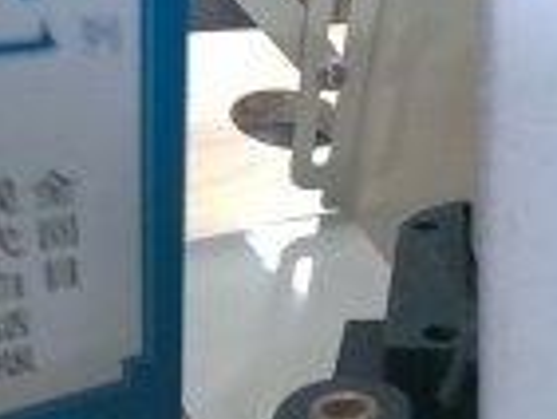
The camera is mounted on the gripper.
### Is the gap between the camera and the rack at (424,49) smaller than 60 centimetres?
Yep.

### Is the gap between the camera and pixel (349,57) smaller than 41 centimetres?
Yep.

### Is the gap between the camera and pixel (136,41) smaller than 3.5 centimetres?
Nope.

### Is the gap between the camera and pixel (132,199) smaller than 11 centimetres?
Yep.

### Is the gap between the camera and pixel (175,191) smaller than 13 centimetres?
Yep.

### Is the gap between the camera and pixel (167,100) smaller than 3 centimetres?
Nope.

